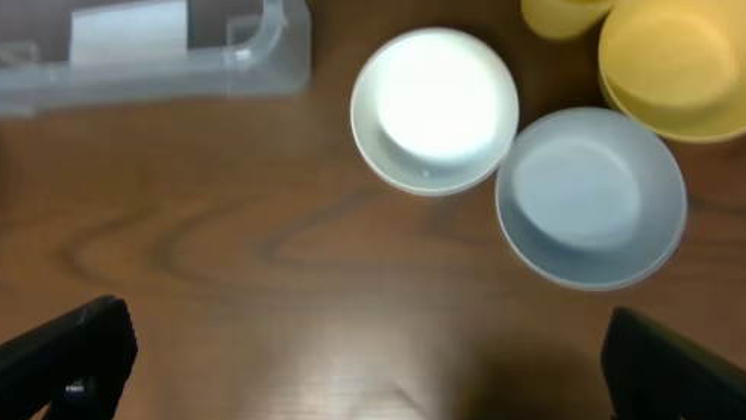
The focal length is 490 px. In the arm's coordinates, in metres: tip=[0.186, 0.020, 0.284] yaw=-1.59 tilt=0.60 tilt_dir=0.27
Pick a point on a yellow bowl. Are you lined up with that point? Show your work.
Yellow bowl: pixel (696, 50)
Spot straight below the gripper: (435, 262)
Error right in the image ≈ 0.197 m
Error up in the image ≈ 0.158 m
Image right, in the arm's axes = (cos(yaw), sin(yaw)) = (cos(-1.59), sin(-1.59)) = (-0.019, -1.000)
Image up, in the arm's axes = (-sin(yaw), cos(yaw)) = (1.000, -0.019)
Move = error right · image right + error up · image up = 0.197 · (-0.019, -1.000) + 0.158 · (1.000, -0.019) = (0.154, -0.200) m
Goal = tip + move = (0.186, 0.020) + (0.154, -0.200) = (0.340, -0.180) m
Length of the move = √(0.154² + (-0.200)²) = 0.252 m
Lined up (within 0.02 m)? 0.252 ≥ 0.02, so no
